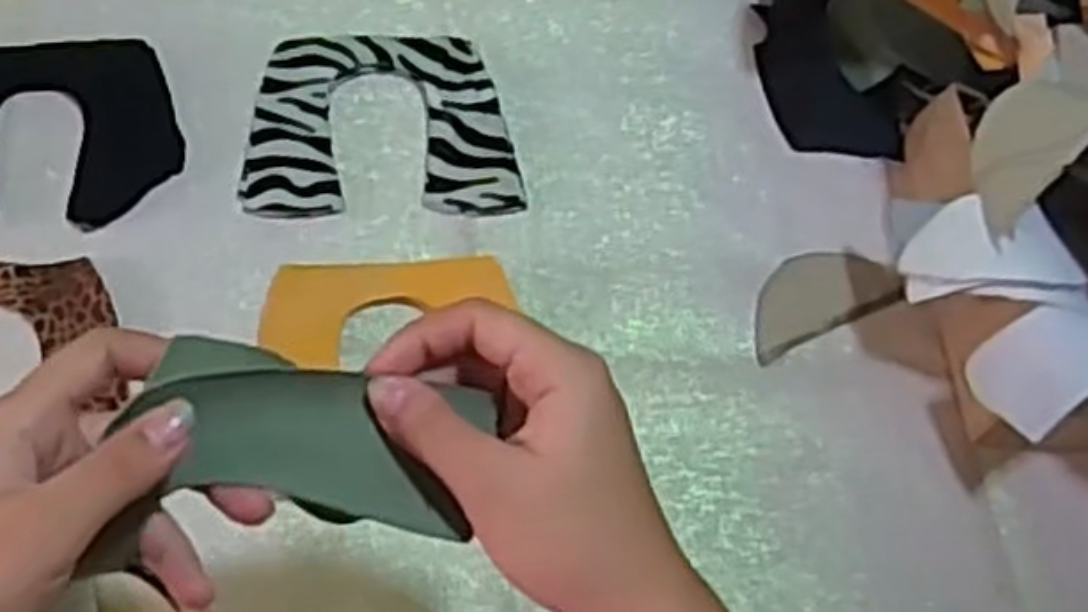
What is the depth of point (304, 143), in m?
0.73
